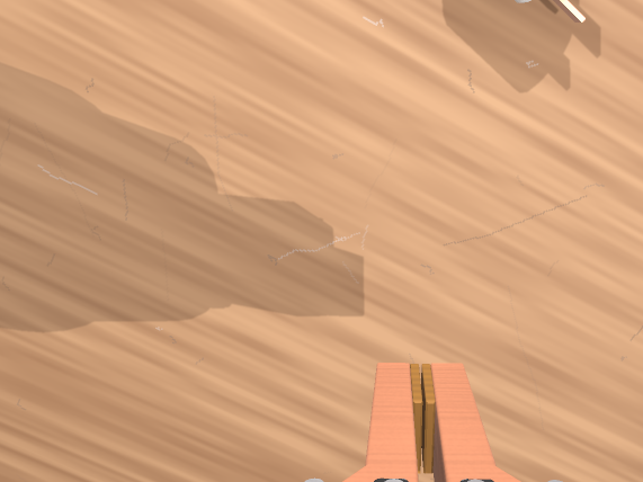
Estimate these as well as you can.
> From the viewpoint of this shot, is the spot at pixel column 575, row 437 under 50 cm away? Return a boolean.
true
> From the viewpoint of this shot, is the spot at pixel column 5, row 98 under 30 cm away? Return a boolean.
true
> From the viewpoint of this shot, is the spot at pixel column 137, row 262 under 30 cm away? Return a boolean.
true
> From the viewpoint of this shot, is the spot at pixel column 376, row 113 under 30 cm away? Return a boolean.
true
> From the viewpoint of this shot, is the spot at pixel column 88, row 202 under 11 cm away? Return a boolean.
false
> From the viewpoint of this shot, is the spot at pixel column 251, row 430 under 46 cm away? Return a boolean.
true
